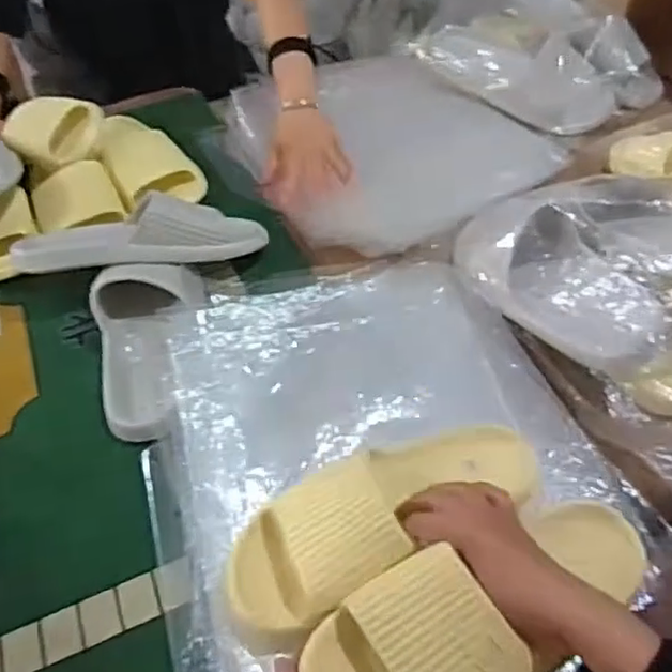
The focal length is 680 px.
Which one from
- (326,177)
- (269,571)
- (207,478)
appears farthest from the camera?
(326,177)

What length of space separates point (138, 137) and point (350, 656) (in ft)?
2.222

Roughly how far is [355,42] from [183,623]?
1961 millimetres

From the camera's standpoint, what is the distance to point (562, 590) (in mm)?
425

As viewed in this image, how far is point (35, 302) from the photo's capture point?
2.554ft

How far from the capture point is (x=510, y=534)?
1.517 feet

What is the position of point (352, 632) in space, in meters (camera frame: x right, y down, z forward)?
(0.011, 0.200, 0.459)

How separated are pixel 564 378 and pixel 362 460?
9.21 inches

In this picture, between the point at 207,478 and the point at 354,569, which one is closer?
the point at 354,569

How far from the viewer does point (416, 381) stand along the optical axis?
636 mm

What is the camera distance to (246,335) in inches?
26.15

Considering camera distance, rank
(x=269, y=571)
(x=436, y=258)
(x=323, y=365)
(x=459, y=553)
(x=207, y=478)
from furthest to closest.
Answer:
(x=436, y=258) → (x=323, y=365) → (x=207, y=478) → (x=269, y=571) → (x=459, y=553)

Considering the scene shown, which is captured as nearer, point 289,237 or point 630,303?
point 630,303

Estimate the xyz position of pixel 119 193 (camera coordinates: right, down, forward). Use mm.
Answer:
(-263, -174, 830)

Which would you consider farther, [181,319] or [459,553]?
[181,319]

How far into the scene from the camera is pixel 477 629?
0.424 metres

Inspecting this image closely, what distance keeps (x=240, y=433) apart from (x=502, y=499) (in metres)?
0.228

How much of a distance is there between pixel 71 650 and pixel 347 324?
36.8 cm

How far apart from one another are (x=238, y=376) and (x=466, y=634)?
0.995 feet

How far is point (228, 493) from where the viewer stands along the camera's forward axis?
0.559 metres

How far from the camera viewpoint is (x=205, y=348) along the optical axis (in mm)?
643

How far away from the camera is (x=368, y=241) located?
0.800 metres

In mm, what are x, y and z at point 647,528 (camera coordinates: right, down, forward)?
(251, 154, 548)
